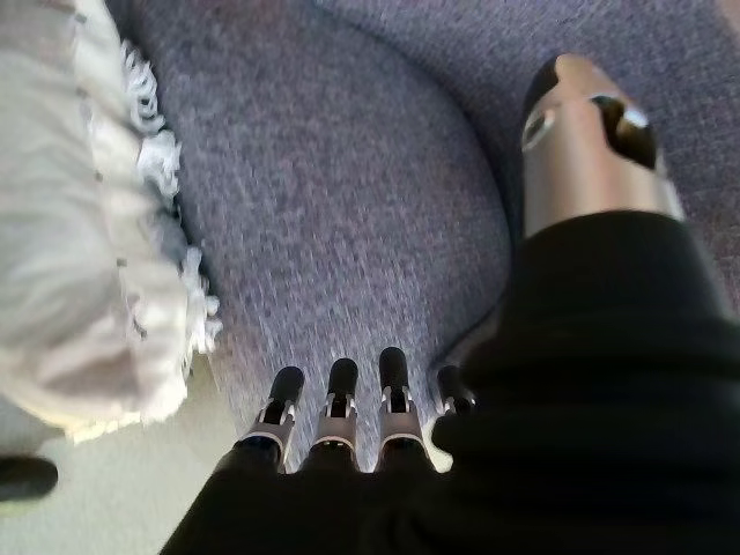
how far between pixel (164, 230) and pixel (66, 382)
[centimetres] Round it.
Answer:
13 cm
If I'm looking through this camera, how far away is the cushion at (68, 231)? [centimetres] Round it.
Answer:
26 cm
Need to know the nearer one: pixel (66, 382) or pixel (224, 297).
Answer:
pixel (66, 382)
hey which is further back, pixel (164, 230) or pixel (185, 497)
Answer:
pixel (185, 497)
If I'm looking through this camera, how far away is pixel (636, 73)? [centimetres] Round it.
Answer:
55 cm
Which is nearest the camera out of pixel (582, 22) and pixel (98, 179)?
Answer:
pixel (98, 179)
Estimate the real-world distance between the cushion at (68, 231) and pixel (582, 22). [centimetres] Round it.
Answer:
72 cm
